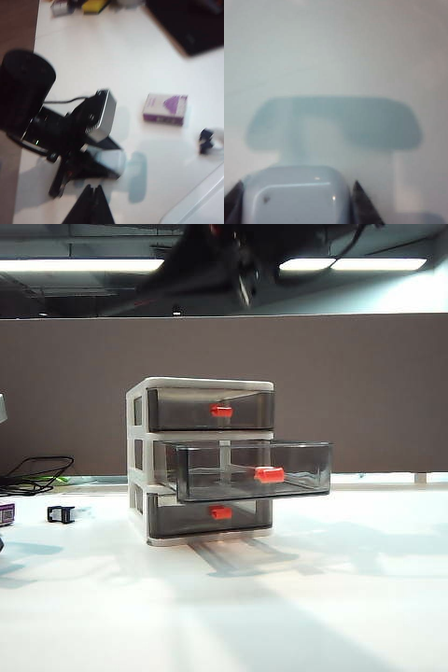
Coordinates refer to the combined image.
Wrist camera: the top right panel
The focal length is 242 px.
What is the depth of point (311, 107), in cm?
12.2
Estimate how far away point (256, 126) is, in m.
0.117
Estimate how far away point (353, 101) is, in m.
0.125
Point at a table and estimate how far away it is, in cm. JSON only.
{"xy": [323, 47], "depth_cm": 13.4}
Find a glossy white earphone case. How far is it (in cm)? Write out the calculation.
Pixel: (297, 197)
Opposite edges: (243, 194), (349, 194)
Size in pixels = 349 − 243 = 106 px
Physical size ≈ 4.2 cm
Depth = focal length × physical size / size in pixels = 242 × 4.2 / 106 = 9.6 cm
